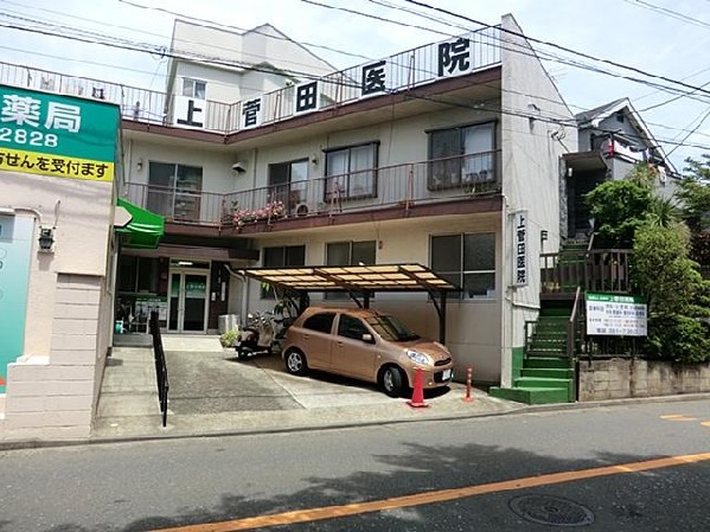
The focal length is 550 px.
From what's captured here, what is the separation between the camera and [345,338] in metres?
11.8

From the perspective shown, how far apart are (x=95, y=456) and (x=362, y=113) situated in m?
11.3

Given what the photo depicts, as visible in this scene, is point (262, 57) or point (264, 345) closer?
point (264, 345)

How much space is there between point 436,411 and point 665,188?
1766 centimetres

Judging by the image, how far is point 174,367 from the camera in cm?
1234

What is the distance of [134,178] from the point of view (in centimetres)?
1812

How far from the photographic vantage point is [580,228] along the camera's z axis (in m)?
19.1

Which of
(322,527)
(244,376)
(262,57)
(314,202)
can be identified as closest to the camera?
(322,527)

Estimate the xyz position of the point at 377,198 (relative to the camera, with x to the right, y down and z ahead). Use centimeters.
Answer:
(64, -193, 1574)

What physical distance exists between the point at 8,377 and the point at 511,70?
38.2 ft

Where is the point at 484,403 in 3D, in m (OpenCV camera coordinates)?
(2.59, 2.76, 11.06)

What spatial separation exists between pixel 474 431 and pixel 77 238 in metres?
6.79

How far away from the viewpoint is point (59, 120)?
8362mm

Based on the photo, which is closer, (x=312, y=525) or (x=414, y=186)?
(x=312, y=525)

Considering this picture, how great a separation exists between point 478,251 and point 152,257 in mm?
10605

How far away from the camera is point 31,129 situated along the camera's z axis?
8174 millimetres

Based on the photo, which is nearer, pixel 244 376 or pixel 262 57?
pixel 244 376

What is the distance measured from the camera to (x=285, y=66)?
22325mm

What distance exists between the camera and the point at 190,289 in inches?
732

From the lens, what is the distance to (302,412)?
944 centimetres

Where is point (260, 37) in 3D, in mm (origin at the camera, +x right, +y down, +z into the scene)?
(-3741, -9025, 21730)

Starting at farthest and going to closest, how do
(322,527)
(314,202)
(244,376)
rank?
(314,202) → (244,376) → (322,527)

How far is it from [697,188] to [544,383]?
10794mm
